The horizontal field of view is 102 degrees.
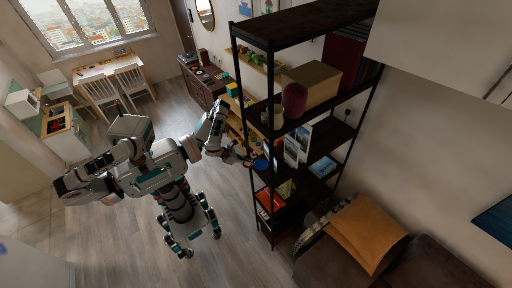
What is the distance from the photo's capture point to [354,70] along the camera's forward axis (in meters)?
1.088

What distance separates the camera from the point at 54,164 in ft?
9.145

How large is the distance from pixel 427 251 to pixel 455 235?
209mm

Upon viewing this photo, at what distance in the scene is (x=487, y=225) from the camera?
112.2 cm

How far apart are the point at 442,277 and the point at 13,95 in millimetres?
4444

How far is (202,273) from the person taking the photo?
2.034m

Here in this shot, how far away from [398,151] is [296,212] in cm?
99.3

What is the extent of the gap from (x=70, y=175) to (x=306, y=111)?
1.094 meters

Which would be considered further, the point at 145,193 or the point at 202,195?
the point at 202,195

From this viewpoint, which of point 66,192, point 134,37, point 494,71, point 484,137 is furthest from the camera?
point 134,37

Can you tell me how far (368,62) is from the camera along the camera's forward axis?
1.122 m

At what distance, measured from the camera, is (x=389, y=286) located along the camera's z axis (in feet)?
5.067

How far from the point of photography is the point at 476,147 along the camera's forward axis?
103.5cm

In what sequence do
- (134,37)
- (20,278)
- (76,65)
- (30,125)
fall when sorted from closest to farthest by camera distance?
(20,278) → (30,125) → (76,65) → (134,37)

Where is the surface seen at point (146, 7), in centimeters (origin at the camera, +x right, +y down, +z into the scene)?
(-207.4, -258.6, 394.8)

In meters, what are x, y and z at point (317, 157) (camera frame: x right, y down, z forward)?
(0.418, 0.092, 1.417)

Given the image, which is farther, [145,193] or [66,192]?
[145,193]

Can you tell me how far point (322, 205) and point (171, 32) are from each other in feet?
14.443

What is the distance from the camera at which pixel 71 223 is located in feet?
8.142

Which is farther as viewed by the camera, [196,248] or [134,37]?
[134,37]

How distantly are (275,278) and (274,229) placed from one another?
20.63 inches

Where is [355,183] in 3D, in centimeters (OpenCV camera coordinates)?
(90.4, 35.9, 189.4)

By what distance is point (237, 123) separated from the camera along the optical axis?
2.943m
